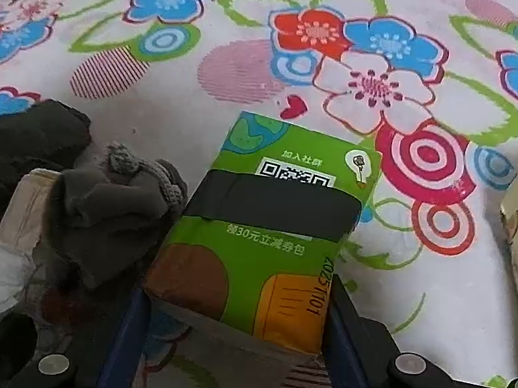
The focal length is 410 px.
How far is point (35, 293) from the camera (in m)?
0.153
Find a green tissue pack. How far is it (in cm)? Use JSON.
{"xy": [268, 237], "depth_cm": 10.8}
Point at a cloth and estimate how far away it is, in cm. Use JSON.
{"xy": [403, 43], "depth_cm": 24.0}
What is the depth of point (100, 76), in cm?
24.5
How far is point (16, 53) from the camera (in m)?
0.284
